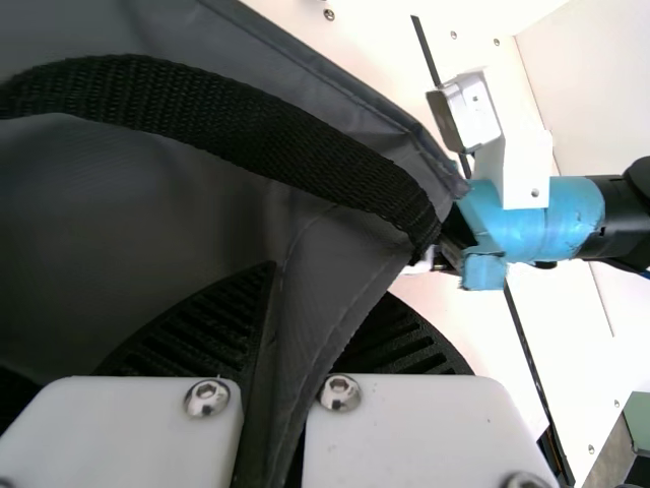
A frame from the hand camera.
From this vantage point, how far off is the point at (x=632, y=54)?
24.3 inches from the camera.
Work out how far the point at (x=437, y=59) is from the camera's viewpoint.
I'd say 22.0 inches.
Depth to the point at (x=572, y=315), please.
Somewhere near 25.0 inches.
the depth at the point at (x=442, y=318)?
About 17.6 inches from the camera.
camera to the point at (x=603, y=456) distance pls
I'd estimate 23.9 inches.
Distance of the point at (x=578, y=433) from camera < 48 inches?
Yes
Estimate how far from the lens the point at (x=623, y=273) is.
Maybe 27.0 inches.
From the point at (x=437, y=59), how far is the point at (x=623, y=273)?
Close to 19.6 inches.
